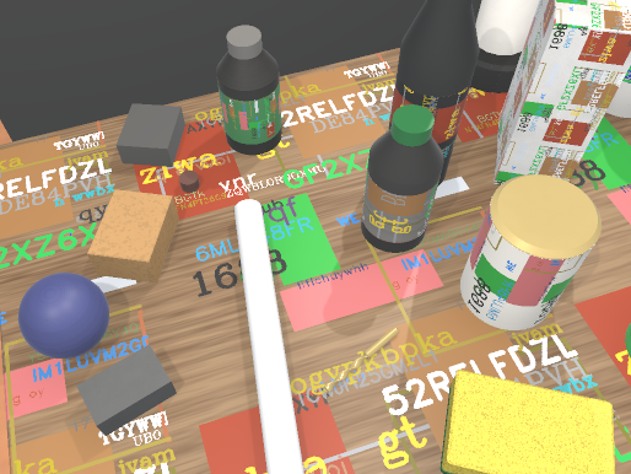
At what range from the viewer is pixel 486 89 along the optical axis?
654 millimetres

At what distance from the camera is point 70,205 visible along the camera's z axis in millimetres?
567

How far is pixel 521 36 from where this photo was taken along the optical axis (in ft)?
2.057

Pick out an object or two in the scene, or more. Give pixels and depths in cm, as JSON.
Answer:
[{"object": "bottle", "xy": [402, 182], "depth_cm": 46.5}, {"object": "block", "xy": [125, 389], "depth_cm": 43.5}]

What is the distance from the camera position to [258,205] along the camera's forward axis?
0.542 metres

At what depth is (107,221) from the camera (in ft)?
1.685

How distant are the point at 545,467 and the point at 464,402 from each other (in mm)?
64

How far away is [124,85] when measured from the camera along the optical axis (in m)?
0.770

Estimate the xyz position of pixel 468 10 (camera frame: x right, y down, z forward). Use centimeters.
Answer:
(10.8, -16.1, 44.8)

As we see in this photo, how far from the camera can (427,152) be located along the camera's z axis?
461 millimetres

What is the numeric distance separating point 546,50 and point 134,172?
0.378m

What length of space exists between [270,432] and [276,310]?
0.101 meters

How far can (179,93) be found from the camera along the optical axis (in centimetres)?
81.1

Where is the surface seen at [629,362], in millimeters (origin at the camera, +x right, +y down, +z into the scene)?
(241, 98, 479)
